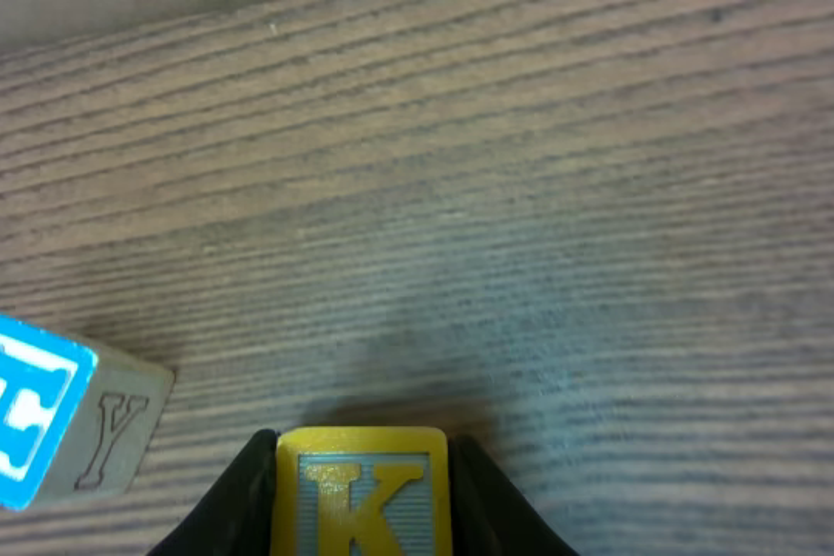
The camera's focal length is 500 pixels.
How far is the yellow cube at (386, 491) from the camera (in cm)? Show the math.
True span ≈ 2.7 cm
Edges: (277, 491), (448, 491)
Apparent span = 448 - 277 = 171 px
Depth = focal length * true span / apparent span = 500 * 2.7 / 171 = 7.9 cm
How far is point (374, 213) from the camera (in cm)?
13.2
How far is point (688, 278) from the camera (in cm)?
11.7
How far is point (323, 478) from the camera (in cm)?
7.9
